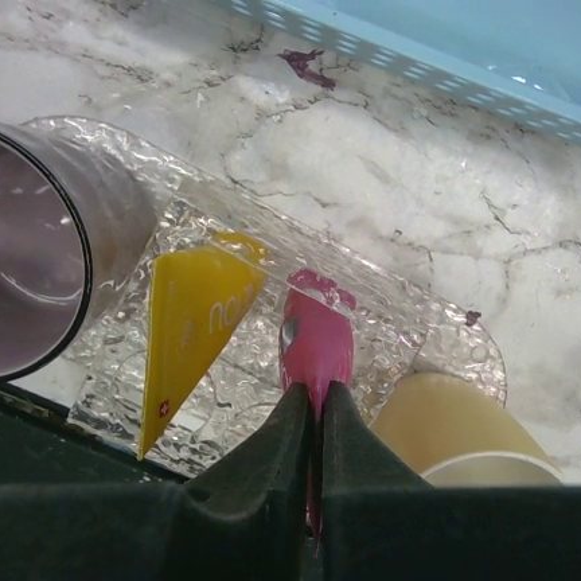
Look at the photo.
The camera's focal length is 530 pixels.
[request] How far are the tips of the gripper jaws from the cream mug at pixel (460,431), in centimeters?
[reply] 7.2 cm.
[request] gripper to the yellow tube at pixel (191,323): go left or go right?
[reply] Left.
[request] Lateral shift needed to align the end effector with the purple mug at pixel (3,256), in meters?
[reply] 0.151 m to the left.
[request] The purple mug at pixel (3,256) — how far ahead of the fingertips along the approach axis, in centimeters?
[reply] 10.0 cm.
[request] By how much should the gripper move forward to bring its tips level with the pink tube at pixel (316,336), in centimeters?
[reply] 2.5 cm.
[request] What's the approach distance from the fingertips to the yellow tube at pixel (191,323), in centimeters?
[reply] 1.1 cm.
